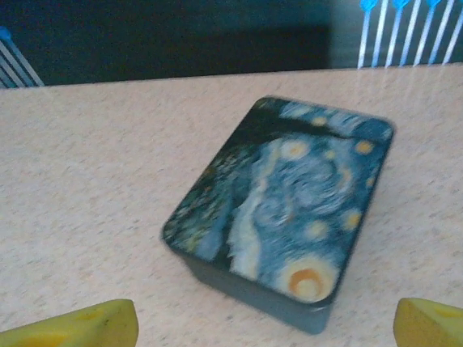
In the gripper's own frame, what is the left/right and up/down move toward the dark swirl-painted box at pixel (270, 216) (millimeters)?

It's 5 millimeters right and 38 millimeters down in the gripper's frame.

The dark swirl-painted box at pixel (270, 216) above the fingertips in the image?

Yes.

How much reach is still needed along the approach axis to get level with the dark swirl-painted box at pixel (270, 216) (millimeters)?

Around 125 millimeters forward.

